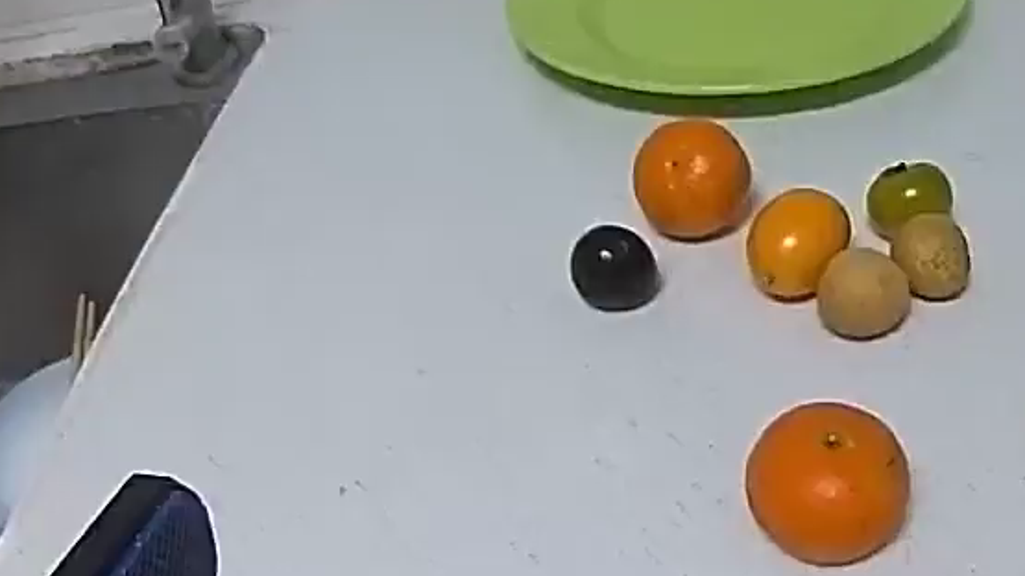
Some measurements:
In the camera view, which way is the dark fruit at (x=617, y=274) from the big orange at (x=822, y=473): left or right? left
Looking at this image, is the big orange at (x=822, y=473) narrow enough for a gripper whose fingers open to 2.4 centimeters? no
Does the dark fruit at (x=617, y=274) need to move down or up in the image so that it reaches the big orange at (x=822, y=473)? down
